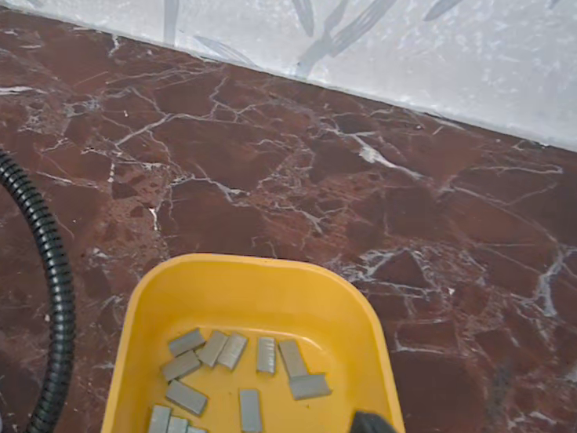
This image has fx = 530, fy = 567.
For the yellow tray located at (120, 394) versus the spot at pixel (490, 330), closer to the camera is the yellow tray located at (120, 394).
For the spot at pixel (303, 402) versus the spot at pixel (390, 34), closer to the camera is the spot at pixel (303, 402).
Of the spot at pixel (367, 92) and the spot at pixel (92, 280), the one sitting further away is the spot at pixel (367, 92).
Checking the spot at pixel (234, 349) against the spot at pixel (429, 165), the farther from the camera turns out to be the spot at pixel (429, 165).
